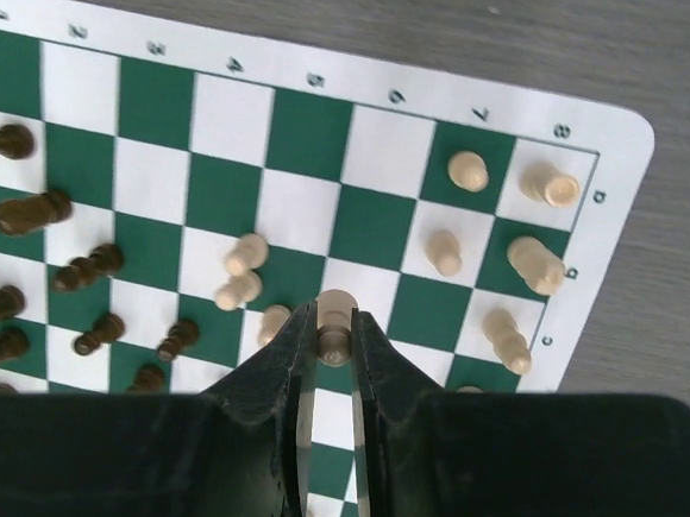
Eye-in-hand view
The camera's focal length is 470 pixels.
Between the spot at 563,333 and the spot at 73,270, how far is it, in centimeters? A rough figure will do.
24 centimeters
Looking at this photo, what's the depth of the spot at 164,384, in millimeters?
261 millimeters
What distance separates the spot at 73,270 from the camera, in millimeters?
209 millimeters
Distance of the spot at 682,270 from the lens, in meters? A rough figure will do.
0.22 meters
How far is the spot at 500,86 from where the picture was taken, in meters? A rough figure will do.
0.20 meters
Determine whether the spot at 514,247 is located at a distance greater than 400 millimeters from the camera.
no
